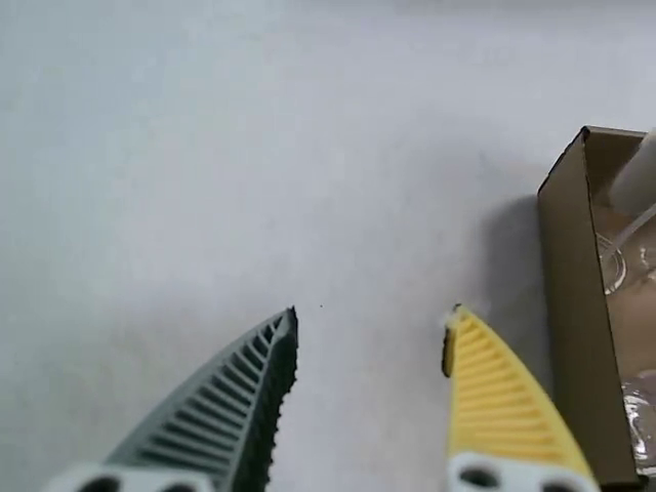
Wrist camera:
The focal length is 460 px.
From where this photo was taken, how far away is the box seen at <574, 306>? Use millimeters. Answer in JSON.
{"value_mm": 203}
Are the camera and the point at <118, 336> separated by more than 520 mm? Answer in JSON.
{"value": false}
How far is the point at <70, 125> from where the picture was taken? Use millimeters. Answer in JSON.
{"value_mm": 276}
In terms of depth, which comes first from the camera: the point at <256, 173> or the point at <403, 90>? Answer in JSON.
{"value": "point at <256, 173>"}
